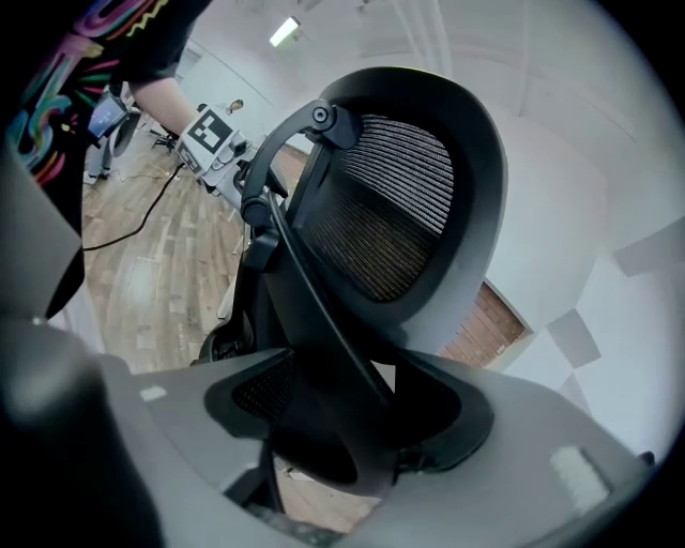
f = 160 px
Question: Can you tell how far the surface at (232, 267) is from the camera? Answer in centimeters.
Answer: It's about 139.2 centimeters away.

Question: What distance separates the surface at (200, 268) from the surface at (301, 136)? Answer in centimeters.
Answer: approx 240.2 centimeters

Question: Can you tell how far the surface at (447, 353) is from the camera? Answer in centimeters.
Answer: 89.1 centimeters.

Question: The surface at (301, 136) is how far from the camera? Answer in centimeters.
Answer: About 208.2 centimeters from the camera.

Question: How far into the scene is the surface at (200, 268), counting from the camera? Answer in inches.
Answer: It's 43.0 inches away.

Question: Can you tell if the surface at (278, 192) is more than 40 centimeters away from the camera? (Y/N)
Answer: N.

